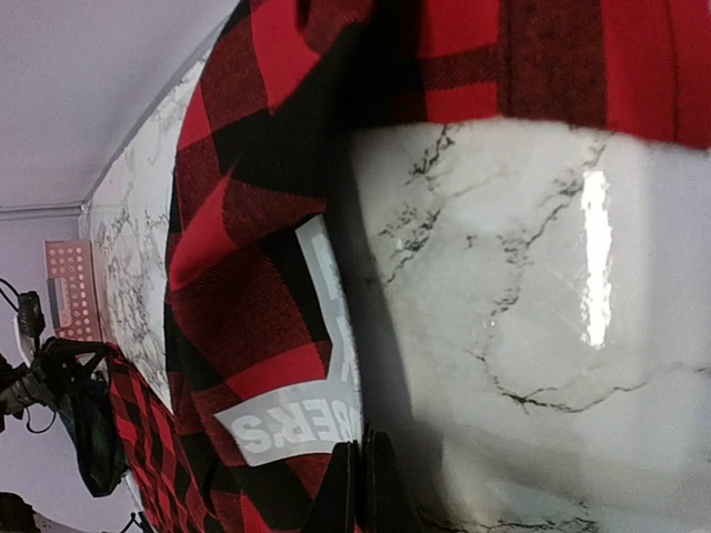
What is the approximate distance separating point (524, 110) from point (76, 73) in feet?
0.949

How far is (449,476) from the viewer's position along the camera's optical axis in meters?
0.090

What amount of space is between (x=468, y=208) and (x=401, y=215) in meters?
0.019

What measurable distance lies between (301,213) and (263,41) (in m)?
0.060

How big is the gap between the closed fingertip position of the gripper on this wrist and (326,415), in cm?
2.2

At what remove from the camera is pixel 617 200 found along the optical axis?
5.8 centimetres

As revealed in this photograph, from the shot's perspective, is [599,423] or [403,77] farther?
[403,77]

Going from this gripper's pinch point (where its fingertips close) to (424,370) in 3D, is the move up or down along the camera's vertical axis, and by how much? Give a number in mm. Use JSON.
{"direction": "up", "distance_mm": 25}

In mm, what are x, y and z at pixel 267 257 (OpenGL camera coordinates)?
(-24, 2, -112)

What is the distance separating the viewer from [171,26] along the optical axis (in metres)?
0.181

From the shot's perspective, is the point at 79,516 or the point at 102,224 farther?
the point at 79,516

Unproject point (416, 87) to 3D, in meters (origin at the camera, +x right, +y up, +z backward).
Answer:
(0.017, 0.044, -0.087)

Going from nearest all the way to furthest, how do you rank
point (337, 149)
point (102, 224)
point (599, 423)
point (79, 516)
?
point (599, 423)
point (337, 149)
point (102, 224)
point (79, 516)

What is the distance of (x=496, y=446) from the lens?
0.263ft

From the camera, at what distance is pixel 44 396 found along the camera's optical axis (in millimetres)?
362

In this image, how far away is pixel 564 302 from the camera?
0.222 ft

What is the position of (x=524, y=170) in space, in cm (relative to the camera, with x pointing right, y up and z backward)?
(3.7, 1.9, -7.1)

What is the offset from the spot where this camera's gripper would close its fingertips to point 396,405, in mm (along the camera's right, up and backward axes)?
(13, 12, -8)

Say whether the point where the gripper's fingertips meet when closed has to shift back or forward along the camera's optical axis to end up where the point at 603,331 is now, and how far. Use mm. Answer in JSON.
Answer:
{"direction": "back", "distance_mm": 32}

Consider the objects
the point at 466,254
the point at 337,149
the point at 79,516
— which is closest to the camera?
the point at 466,254

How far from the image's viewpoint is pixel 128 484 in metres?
0.770

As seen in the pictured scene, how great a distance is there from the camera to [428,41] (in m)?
0.081

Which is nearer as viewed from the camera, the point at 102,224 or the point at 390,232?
the point at 390,232

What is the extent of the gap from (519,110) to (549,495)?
0.286 feet

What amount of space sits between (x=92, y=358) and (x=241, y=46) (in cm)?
46.7

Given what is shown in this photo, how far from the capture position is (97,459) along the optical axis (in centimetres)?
50.5

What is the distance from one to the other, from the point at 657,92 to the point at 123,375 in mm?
483
